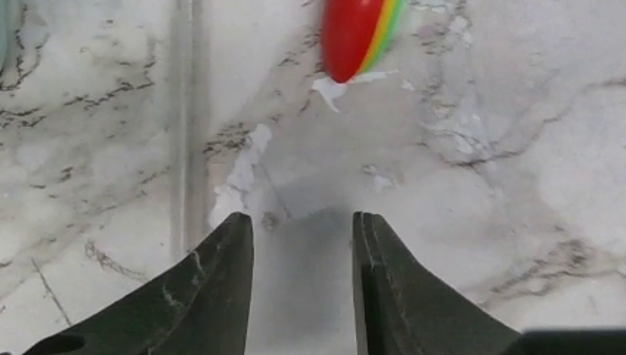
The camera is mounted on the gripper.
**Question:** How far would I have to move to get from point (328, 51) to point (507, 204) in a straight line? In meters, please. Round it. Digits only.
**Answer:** 0.06

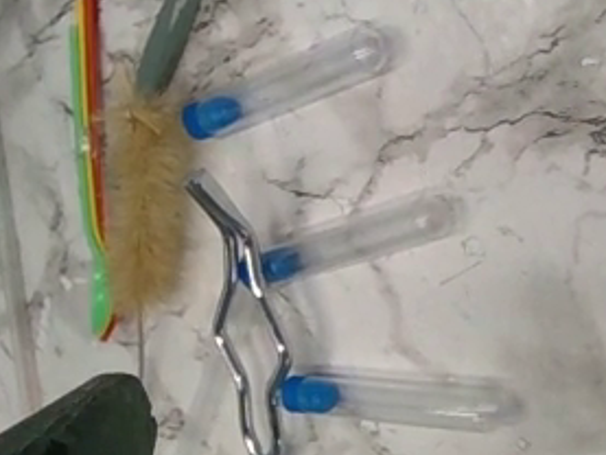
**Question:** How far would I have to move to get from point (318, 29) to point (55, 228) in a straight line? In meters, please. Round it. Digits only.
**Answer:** 0.18

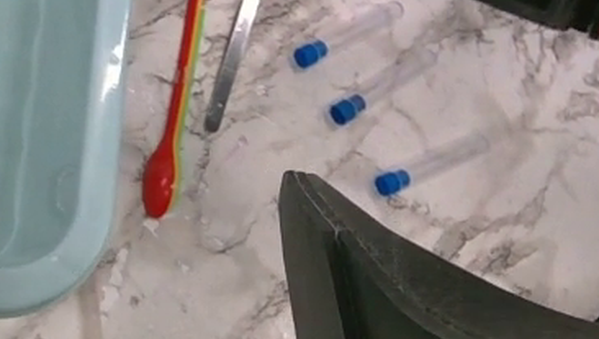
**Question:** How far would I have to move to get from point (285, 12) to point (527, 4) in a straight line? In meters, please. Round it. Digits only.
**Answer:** 0.21

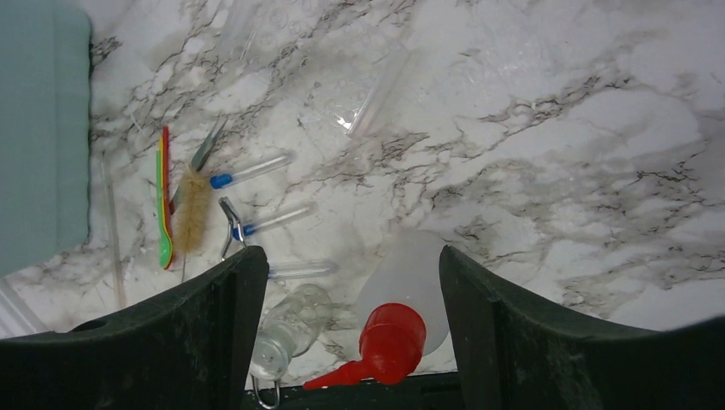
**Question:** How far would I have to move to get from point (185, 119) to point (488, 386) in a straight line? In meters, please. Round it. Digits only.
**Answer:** 0.35

